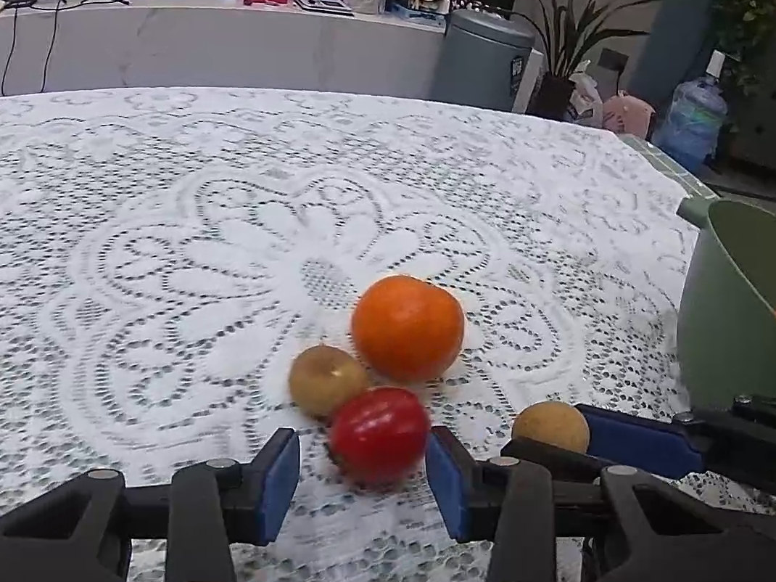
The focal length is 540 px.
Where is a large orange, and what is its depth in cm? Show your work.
Pixel: (408, 326)
Opposite edges: (356, 305), (457, 356)
Size in the image = sqrt((457 - 356)^2 + (356 - 305)^2) = 113 px
Real size ≈ 4.3 cm
Depth = focal length * real size / size in the image = 540 * 4.3 / 113 = 20.5 cm
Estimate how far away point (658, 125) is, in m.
2.20
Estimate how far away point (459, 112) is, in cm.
51.5
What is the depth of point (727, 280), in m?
0.20
